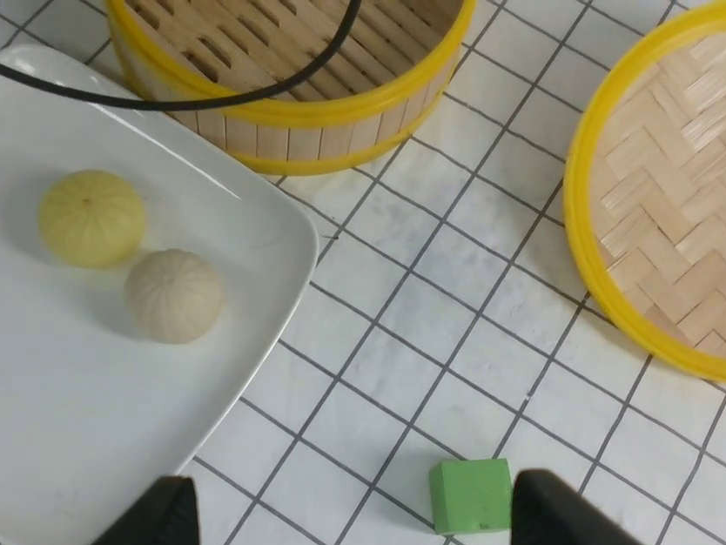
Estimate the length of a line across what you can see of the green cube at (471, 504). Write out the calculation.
Physical size ≈ 3.4 cm
Opposite edges: (468, 461), (474, 532)
Size in pixels = √((474 - 468)² + (532 - 461)²) = 71 px
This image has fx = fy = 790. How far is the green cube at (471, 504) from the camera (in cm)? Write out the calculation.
Distance from the camera = focal length × physical size / size in pixels = 790 × 3.4 / 71 = 37.8 cm
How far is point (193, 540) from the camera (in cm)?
11.4
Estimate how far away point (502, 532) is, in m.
0.420
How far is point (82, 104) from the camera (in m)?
0.479
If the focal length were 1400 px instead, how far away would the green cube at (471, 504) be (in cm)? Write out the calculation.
Distance from the camera = focal length × physical size / size in pixels = 1400 × 3.4 / 71 = 67.0 cm
